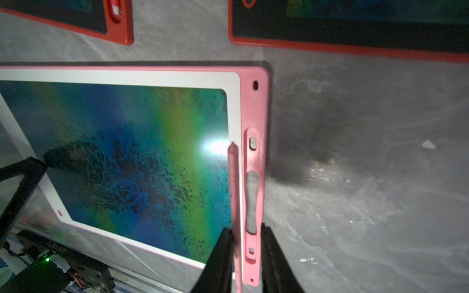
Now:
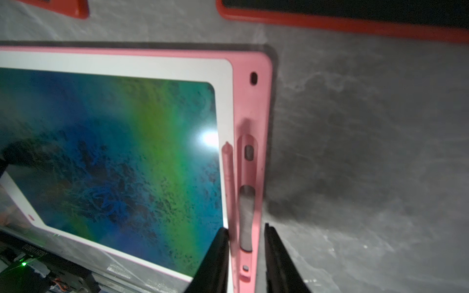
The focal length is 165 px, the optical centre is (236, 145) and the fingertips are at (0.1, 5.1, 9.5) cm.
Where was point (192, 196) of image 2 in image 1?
[206, 182]
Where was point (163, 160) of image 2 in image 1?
[184, 152]
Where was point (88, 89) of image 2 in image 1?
[127, 97]
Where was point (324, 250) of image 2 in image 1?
[317, 227]
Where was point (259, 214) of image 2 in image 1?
[261, 197]
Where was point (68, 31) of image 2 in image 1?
[115, 54]
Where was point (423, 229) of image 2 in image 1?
[395, 202]
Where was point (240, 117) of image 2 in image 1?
[245, 115]
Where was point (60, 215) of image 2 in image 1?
[87, 209]
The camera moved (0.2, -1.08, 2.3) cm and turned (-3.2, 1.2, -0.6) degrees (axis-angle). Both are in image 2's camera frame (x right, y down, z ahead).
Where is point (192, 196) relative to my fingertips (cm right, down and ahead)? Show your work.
Same point in image 1: (206, 182)
Lens distortion: small
Corrected for the turn = (206, 182) rotated by (3.2, -1.2, 0.6) degrees = (202, 172)
Parallax in y = 172 − 196 = -24 px
Pixels from centre = 172 − 145 = 27 px
Depth = (focal length × move down − pixels from centre × move ahead) ÷ parallax = (165 × (-1.08) − 27 × 2.3) ÷ (-24) = (-178.2 − 62.1) ÷ (-24) = -240.3 ÷ (-24) = 10.0 cm
Right of the camera ≈ -2.7 cm
Down from the camera ≈ 2.9 cm
From the fingertips = (right, down, depth) − fingertips = (-2.7, 2.9, 10.0) − (0.1, 5.1, 9.5) = (-2.8, -2.2, 0.5) cm
Between the fingers? maybe
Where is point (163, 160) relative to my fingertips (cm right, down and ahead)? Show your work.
Same point in image 1: (184, 152)
Lens distortion: small
Corrected for the turn = (184, 152) rotated by (3.2, -1.2, 0.6) degrees = (180, 142)
Parallax in y = 142 − 160 = -18 px
Pixels from centre = 142 − 145 = -3 px
Depth = (focal length × move down − pixels from centre × move ahead) ÷ parallax = (165 × (-1.08) − (-3) × 2.3) ÷ (-18) = (-178.2 − (-6.9)) ÷ (-18) = -171.3 ÷ (-18) = 9.5 cm
Right of the camera = (x − centre x) × depth ÷ focal length = (163 − 236) × 9.5 ÷ 165 = -4.2 cm
Down from the camera = (y − centre y) × depth ÷ focal length = (160 − 145) × 9.5 ÷ 165 = 0.9 cm
From the fingertips = (right, down, depth) − fingertips = (-4.2, 0.9, 9.5) − (0.1, 5.1, 9.5) = (-4.3, -4.2, 0.0) cm
Between the fingers? no
